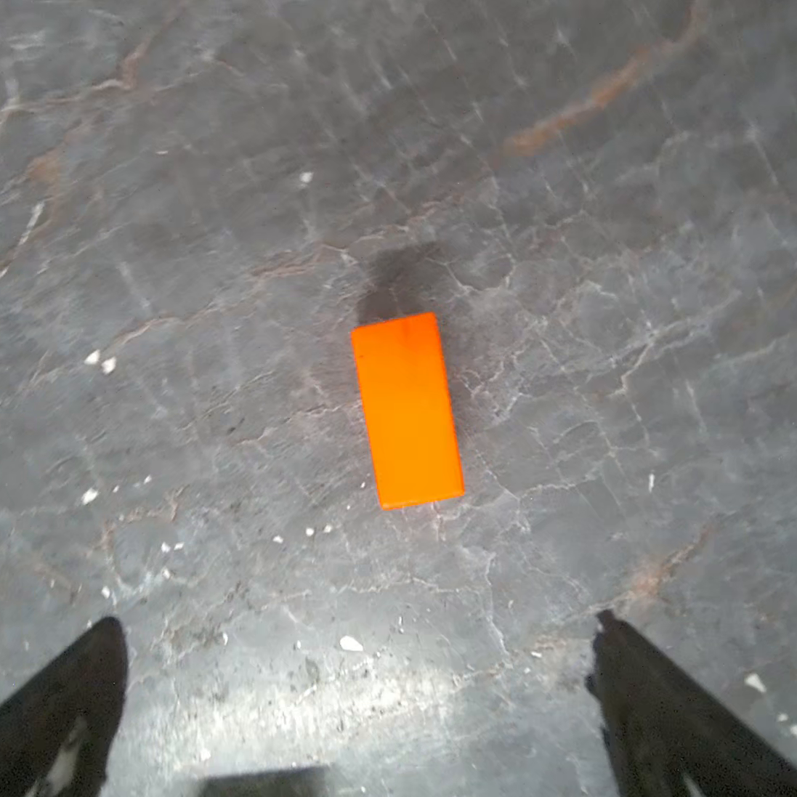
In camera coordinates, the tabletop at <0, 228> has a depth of 19.9 cm.
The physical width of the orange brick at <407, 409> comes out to 3.0 cm.
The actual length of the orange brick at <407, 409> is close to 5.9 cm.
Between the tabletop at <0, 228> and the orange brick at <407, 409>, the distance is 17.9 cm.
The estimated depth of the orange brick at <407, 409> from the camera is 16.4 cm.
